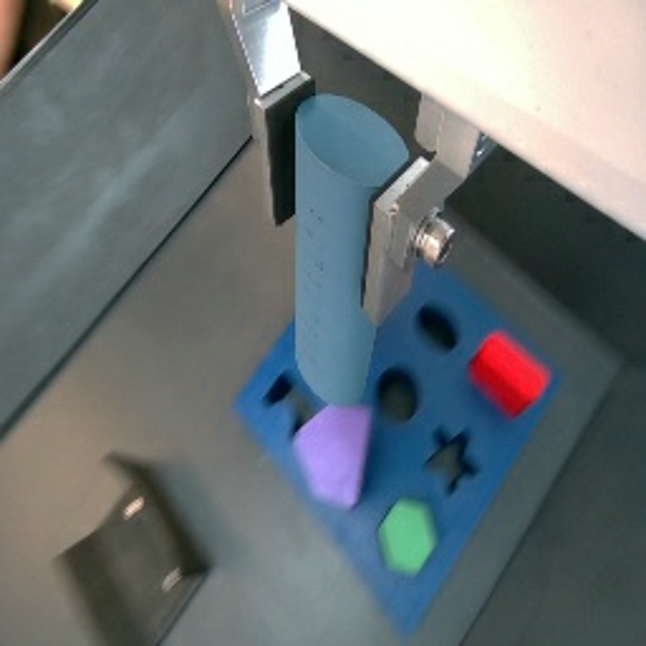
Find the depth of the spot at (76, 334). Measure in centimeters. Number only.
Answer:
50.8
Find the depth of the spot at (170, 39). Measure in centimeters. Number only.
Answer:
50.4
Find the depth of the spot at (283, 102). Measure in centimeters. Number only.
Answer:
13.0
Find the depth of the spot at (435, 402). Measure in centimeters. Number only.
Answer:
37.8
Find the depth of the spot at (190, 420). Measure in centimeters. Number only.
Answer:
46.3
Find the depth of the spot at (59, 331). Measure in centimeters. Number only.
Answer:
49.9
